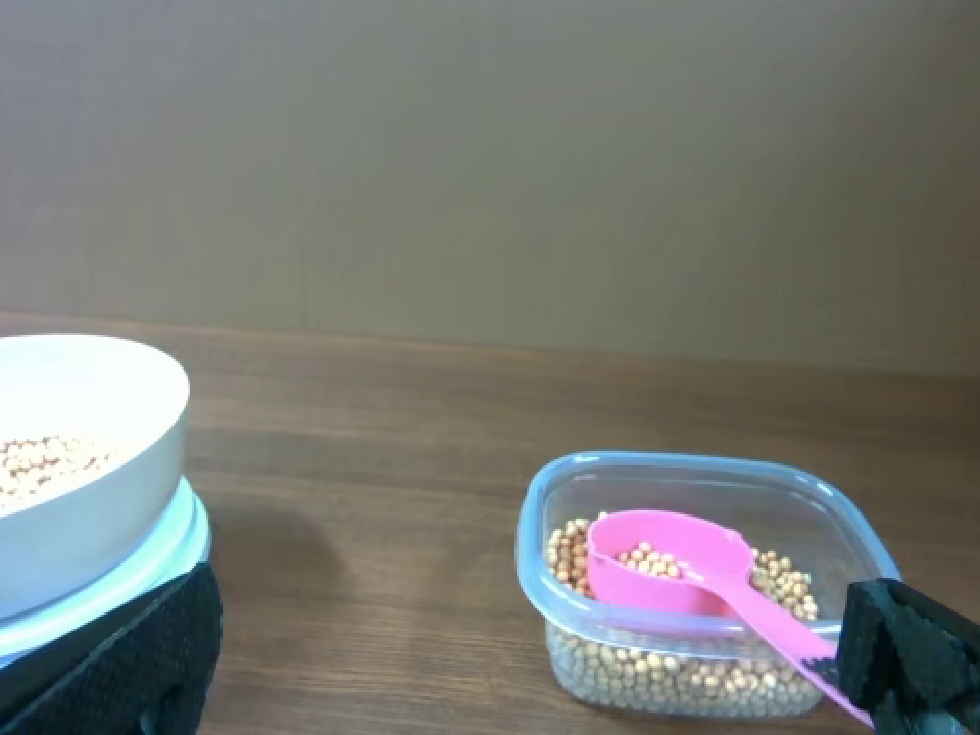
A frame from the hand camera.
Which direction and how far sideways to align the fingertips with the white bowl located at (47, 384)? left: 26.7cm
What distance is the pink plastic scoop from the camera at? 25.7cm
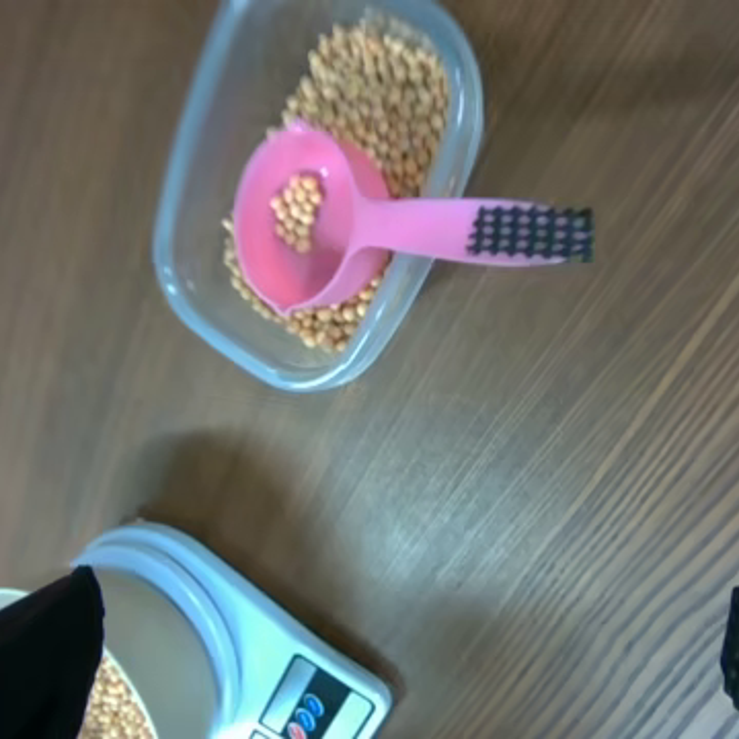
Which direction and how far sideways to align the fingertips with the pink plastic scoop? right: 1.3cm
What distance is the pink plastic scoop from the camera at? 22.5cm
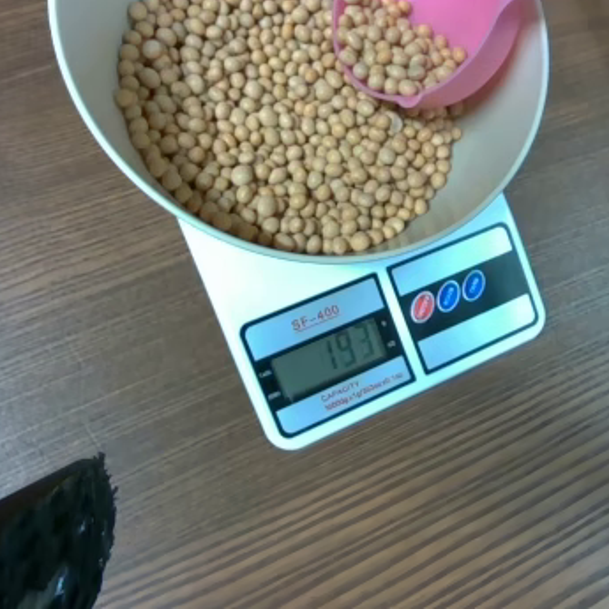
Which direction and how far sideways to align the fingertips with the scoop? right: 3.0cm
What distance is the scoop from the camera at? 23.7cm
